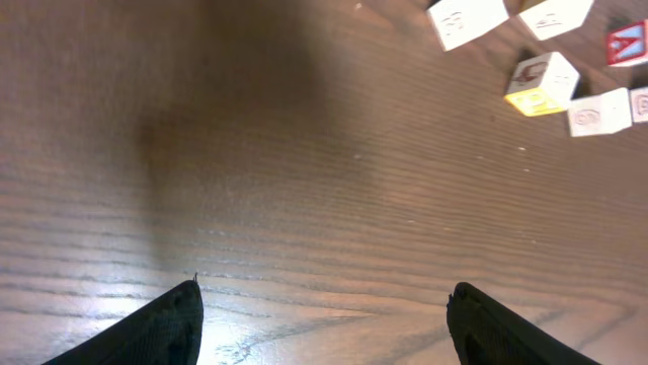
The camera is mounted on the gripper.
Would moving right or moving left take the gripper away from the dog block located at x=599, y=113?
Left.

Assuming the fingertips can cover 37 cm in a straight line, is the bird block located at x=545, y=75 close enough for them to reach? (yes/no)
Yes.

